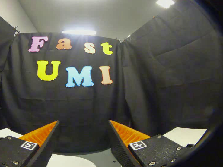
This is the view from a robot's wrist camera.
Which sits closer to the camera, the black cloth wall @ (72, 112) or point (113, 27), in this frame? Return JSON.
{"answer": "black cloth wall @ (72, 112)"}
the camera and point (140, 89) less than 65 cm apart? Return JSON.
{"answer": false}
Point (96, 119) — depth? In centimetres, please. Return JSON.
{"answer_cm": 121.3}
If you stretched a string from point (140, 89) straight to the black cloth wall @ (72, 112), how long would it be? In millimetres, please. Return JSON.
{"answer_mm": 893}
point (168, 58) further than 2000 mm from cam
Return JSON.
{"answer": false}
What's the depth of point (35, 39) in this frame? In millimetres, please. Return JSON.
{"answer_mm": 1101}
